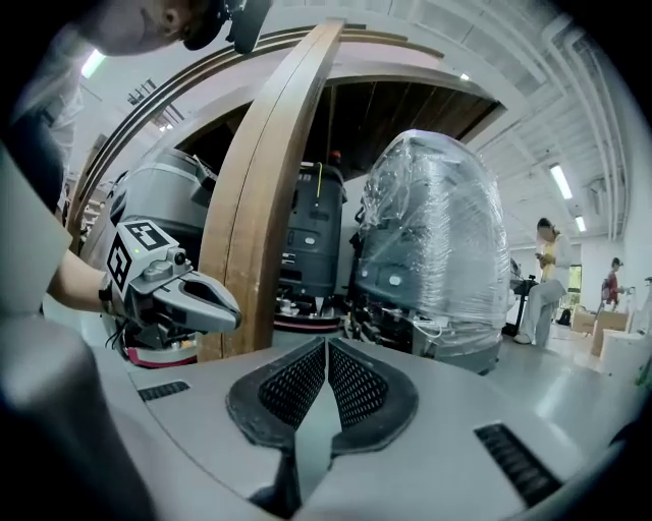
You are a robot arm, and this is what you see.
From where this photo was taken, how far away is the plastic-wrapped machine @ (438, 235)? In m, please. 0.431
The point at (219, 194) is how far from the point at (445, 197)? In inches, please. 25.9
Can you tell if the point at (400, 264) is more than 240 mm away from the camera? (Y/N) Y
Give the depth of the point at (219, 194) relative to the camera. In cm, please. 27.9
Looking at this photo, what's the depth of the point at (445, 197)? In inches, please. 16.7
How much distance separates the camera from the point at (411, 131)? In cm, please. 47.6
